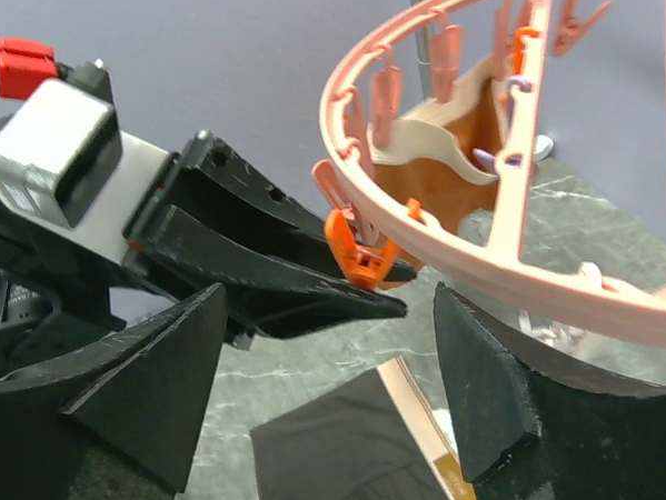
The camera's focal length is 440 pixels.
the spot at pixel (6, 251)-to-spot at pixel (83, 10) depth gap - 20.9 centimetres
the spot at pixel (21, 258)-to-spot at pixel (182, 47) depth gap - 25.4 centimetres
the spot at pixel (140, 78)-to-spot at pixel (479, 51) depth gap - 14.3 centimetres
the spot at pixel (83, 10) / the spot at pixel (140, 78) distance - 7.9 centimetres
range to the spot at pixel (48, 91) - 15.7 centimetres
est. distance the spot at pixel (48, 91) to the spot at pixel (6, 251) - 10.9 centimetres
